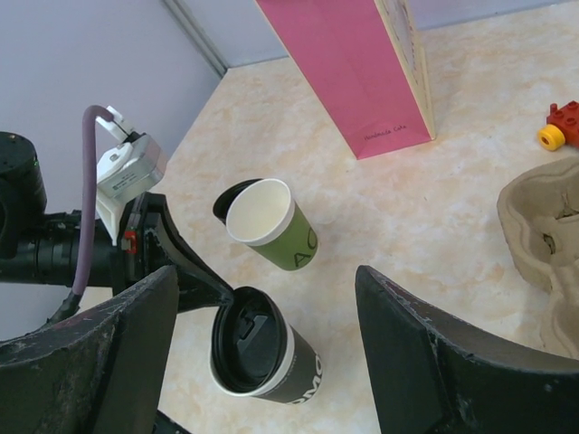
(1) How much distance lies between pixel x=393, y=238 and pixel x=140, y=108, point to point in meters?
Solution: Just about 0.654 m.
(2) Between pixel x=496, y=131 and pixel x=330, y=403, which is further from where the shot was taken?
Solution: Pixel x=496, y=131 is farther.
(3) How far is pixel x=367, y=140 located from pixel x=326, y=395 in meters?
Solution: Straight line: 0.331 m.
